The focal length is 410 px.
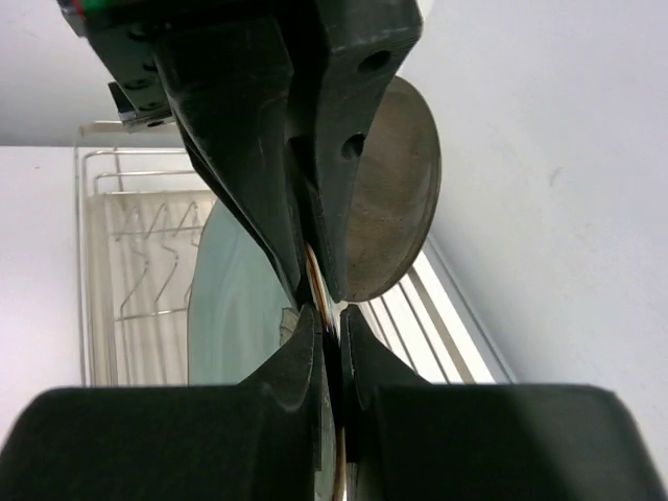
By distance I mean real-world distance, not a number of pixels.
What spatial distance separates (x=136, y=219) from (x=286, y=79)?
477mm

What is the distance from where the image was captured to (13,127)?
1.971 feet

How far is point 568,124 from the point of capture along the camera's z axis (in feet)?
1.676

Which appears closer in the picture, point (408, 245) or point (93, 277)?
point (408, 245)

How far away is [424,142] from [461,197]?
33.4cm

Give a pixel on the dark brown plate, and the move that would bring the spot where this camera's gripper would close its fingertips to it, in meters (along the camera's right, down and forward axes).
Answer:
[401, 179], offset (0.059, -0.093, 0.236)

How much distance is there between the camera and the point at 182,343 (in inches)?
16.98

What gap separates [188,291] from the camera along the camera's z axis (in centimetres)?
46.1

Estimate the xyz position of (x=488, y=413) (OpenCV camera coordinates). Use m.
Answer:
(0.012, 0.013, 0.033)

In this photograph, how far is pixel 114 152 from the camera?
57.9cm

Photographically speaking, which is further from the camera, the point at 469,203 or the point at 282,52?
the point at 469,203

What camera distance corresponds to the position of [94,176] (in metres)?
0.542

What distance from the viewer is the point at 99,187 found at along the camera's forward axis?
1.754 ft

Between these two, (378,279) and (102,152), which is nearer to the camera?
(378,279)

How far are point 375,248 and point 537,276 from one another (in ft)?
0.950

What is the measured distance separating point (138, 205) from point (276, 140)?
1.545 ft

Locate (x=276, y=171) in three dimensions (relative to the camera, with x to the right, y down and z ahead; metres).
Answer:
(-0.018, -0.023, 0.112)

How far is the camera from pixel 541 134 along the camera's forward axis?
1.781 ft
